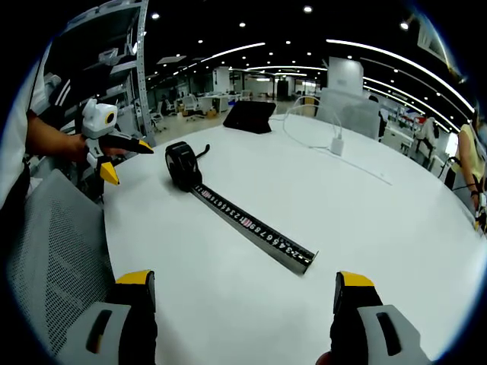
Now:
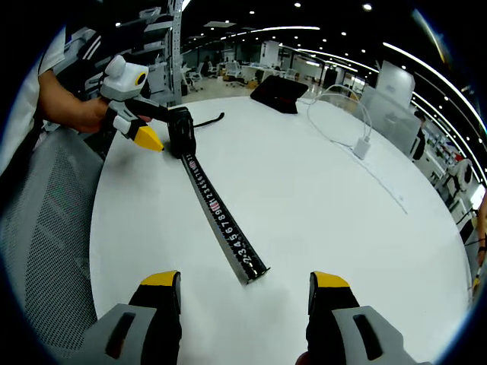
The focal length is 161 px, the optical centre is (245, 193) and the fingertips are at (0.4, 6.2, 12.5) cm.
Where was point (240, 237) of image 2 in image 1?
[281, 239]
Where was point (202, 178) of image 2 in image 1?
[222, 203]
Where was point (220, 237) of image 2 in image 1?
[264, 246]
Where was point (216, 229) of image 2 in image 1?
[256, 240]
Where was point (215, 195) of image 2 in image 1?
[243, 214]
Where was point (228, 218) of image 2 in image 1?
[264, 228]
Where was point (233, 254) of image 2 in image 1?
[281, 255]
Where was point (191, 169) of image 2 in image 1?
[207, 198]
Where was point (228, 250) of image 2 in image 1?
[276, 253]
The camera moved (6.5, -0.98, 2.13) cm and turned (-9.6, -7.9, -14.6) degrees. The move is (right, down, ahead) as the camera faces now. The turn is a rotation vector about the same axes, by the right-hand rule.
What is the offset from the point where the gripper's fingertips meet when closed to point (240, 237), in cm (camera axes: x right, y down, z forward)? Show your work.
In image 1: (281, 239)
Lens distortion: small
With the camera's turn undone = (281, 239) rotated by (9.6, 7.9, 14.6) degrees = (294, 223)
Disparity in x = 294 - 240 = 54 px
Pixels from centre = 294 - 245 = 49 px
Depth = (focal length · move right - pixels from centre · move ahead) / disparity = (161 · 6.5 - 49 · 2.13) / 54 = (1046.5 - 104.37) / 54 = 942.13 / 54 = 17.4 cm
Right of the camera = (x - centre x) · depth / focal length = (240 - 245) · 17.4 / 161 = -0.5 cm
Down from the camera = (y - centre y) · depth / focal length = (237 - 193) · 17.4 / 161 = 4.8 cm
From the fingertips = (right, down, depth) - fingertips = (-0.5, 4.8, 17.4) - (0.4, 6.2, 12.5) = (-0.9, -1.4, 4.9) cm
Would the fingertips close on that exact spot? no
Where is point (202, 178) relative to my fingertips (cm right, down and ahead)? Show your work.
In image 1: (222, 203)
Lens distortion: small
With the camera's turn undone = (222, 203) rotated by (9.6, 7.9, 14.6) degrees = (246, 173)
Disparity in x = 246 - 202 = 44 px
Pixels from centre = 246 - 245 = 1 px
Depth = (focal length · move right - pixels from centre · move ahead) / disparity = (161 · 6.5 - 1 · 2.13) / 44 = (1046.5 - 2.13) / 44 = 1044.37 / 44 = 23.7 cm
Right of the camera = (x - centre x) · depth / focal length = (202 - 245) · 23.7 / 161 = -6.3 cm
Down from the camera = (y - centre y) · depth / focal length = (178 - 193) · 23.7 / 161 = -2.2 cm
From the fingertips = (right, down, depth) - fingertips = (-6.3, -2.2, 23.7) - (0.4, 6.2, 12.5) = (-6.7, -8.4, 11.2) cm
Would the fingertips close on that exact spot? no
